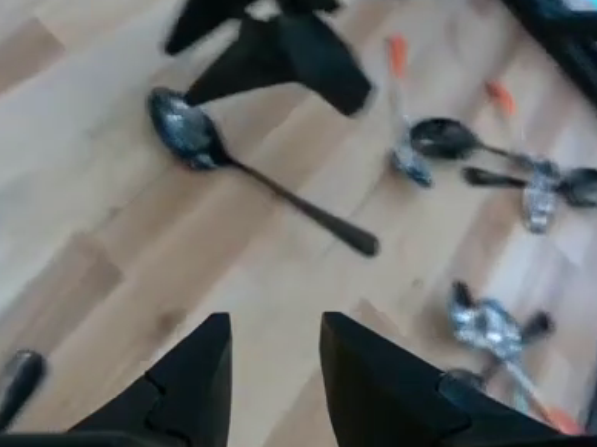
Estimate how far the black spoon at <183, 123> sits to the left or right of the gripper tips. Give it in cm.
Just about 4.4 cm left.
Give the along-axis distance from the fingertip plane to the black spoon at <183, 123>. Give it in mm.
Around 257 mm forward.
